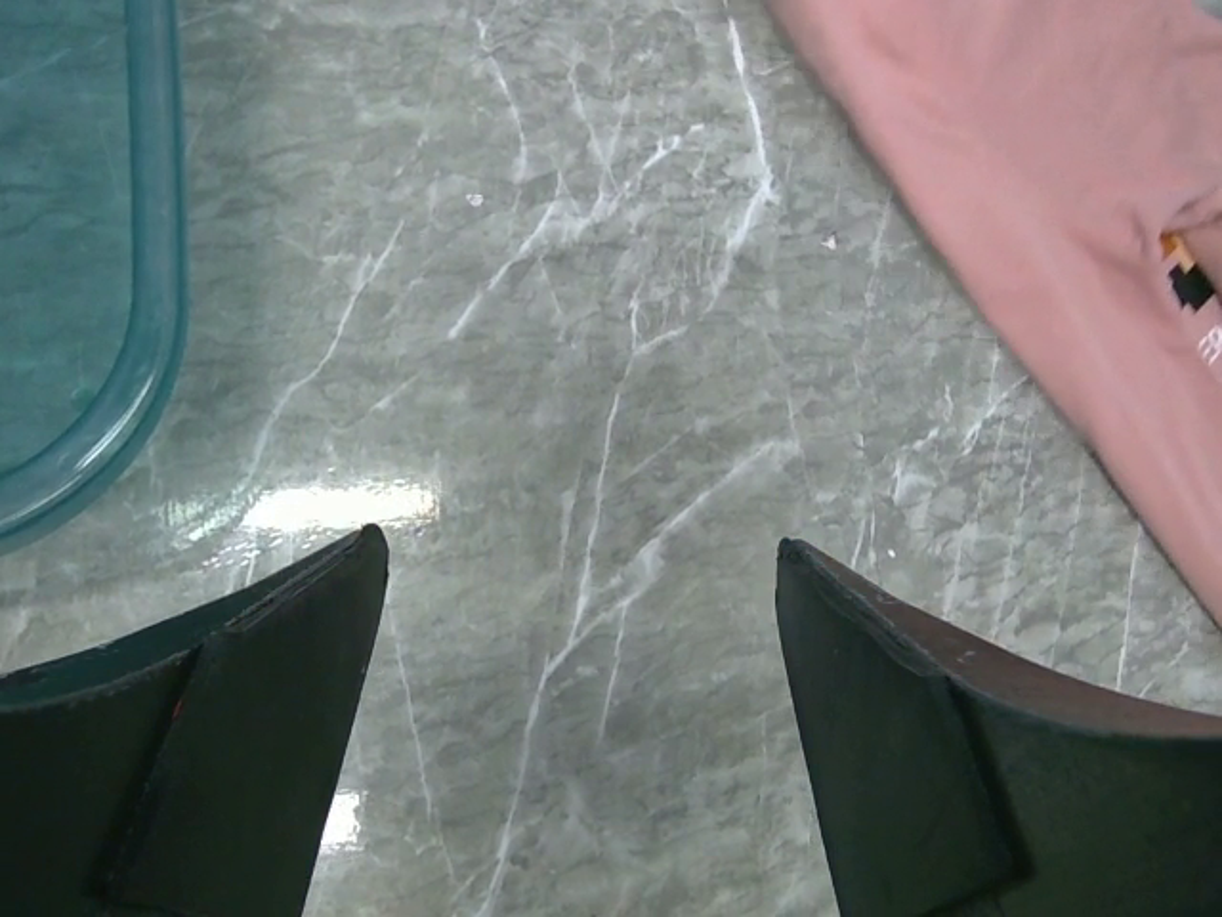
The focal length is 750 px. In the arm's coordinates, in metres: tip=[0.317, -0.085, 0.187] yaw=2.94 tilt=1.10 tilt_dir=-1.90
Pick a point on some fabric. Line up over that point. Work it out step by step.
Fabric: pixel (1045, 132)
Going straight down, the gripper lands at: (498, 586)
Gap right in the image ≈ 0.296 m
Gap up in the image ≈ 0.256 m
Image right, in the arm's axes = (cos(yaw), sin(yaw)) = (cos(2.94), sin(2.94)) = (-0.980, 0.200)
Image up, in the arm's axes = (-sin(yaw), cos(yaw)) = (-0.200, -0.980)
Move = gap right × image right + gap up × image up = 0.296 × (-0.980, 0.200) + 0.256 × (-0.200, -0.980) = (-0.341, -0.192) m
Target = tip + move = (0.317, -0.085) + (-0.341, -0.192) = (-0.024, -0.277) m
Distance to move = √((-0.341)² + (-0.192)²) = 0.391 m
Lined up already (within 0.02 m)? 0.391 ≥ 0.02, so no
